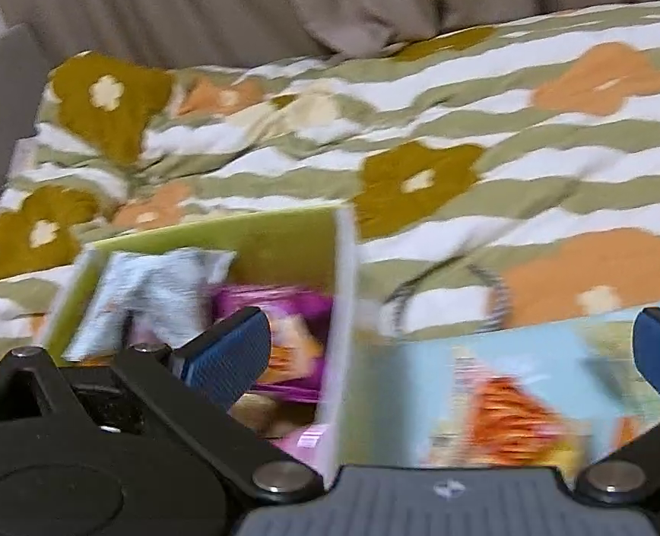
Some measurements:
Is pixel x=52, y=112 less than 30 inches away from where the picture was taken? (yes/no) no
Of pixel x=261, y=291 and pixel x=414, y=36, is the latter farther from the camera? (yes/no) yes
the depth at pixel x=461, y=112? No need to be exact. 39 inches
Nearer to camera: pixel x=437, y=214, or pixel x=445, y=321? pixel x=445, y=321
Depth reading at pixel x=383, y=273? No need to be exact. 31 inches
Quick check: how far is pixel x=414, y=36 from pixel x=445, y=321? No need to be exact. 34 inches
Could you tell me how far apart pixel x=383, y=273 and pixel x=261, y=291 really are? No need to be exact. 15 inches
